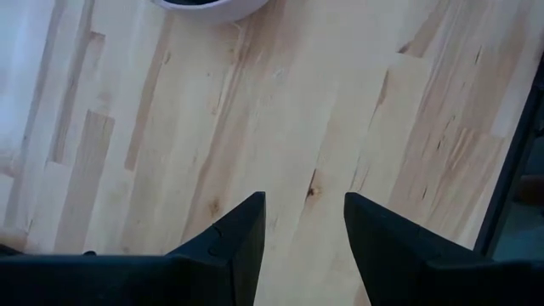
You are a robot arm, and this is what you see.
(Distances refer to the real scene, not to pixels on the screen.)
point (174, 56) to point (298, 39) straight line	15.6 centimeters.
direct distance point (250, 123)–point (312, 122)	7.5 centimeters.
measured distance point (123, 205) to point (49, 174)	11.4 centimeters.
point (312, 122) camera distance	32.8 centimeters.
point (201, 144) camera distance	34.1 centimeters.
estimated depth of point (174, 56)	34.4 centimeters.
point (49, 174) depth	36.5 centimeters.
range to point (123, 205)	35.3 centimeters.
